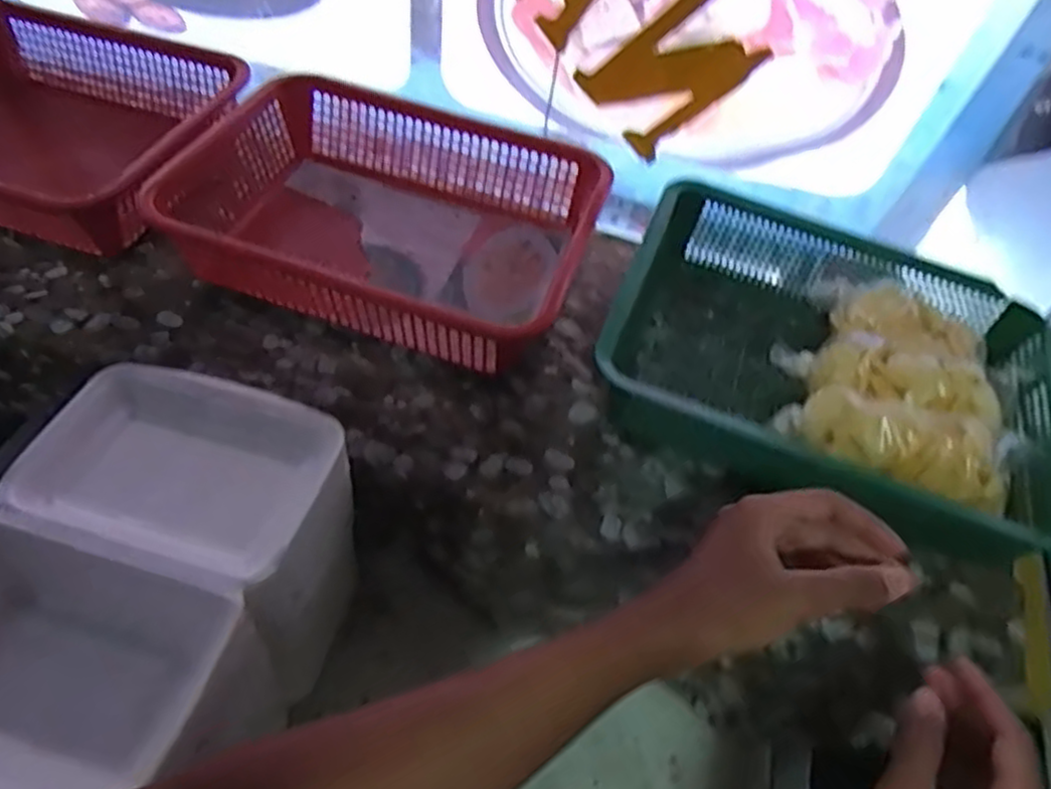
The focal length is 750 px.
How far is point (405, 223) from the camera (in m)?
0.621
